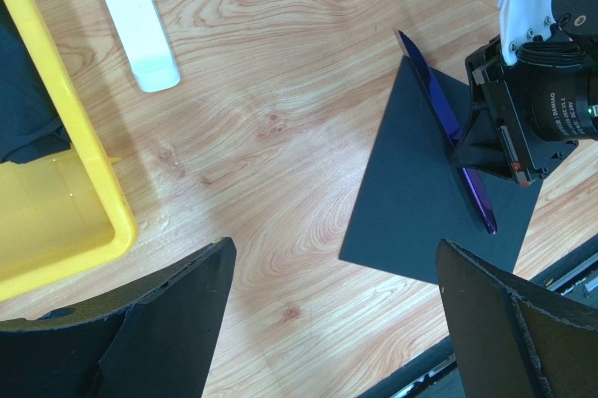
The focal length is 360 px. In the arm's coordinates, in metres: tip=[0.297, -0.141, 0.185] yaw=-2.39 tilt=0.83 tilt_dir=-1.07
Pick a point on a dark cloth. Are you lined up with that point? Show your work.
Dark cloth: at (10, 100)
Spot straight below the gripper: (285, 208)
Error right in the image ≈ -0.182 m
Error up in the image ≈ 0.077 m
Image right, in the arm's axes = (cos(yaw), sin(yaw)) = (cos(-2.39), sin(-2.39)) = (-0.731, -0.683)
Image up, in the arm's axes = (-sin(yaw), cos(yaw)) = (0.683, -0.731)
Move = error right × image right + error up × image up = -0.182 × (-0.731, -0.683) + 0.077 × (0.683, -0.731) = (0.186, 0.068) m
Target = tip + move = (0.297, -0.141) + (0.186, 0.068) = (0.483, -0.073) m
Length of the move = √(0.186² + 0.068²) = 0.198 m
Lined up (within 0.02 m)? 0.198 ≥ 0.02, so no
